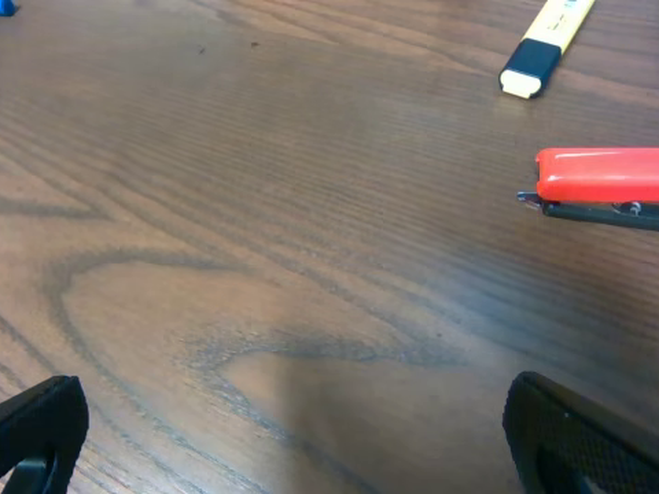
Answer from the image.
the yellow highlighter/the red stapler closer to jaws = red stapler
